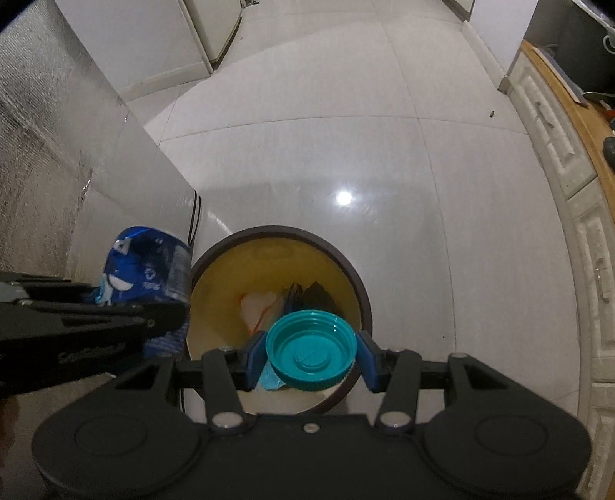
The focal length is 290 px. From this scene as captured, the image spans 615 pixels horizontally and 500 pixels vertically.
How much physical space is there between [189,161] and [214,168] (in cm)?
9.7

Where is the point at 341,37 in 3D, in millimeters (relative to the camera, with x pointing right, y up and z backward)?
(107, 907, -858)

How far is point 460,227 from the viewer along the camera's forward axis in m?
0.621

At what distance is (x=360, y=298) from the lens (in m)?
0.337

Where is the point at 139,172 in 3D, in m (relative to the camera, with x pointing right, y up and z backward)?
(-0.313, 0.169, -0.423)

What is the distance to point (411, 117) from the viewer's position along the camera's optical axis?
0.718m

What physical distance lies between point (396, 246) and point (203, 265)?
1.379 ft

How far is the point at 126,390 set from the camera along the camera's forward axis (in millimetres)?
61

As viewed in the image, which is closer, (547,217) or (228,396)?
(228,396)

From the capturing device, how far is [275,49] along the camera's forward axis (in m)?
0.861

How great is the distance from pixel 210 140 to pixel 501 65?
1.057 metres

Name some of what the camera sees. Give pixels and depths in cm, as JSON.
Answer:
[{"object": "round bin", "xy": [355, 284], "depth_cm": 34.0}]

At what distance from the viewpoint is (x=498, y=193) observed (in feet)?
2.089

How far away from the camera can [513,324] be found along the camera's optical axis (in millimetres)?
550

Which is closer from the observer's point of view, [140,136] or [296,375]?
[296,375]

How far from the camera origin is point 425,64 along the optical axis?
0.788 meters

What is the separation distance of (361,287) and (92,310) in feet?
0.943

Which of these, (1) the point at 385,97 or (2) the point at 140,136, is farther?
(1) the point at 385,97
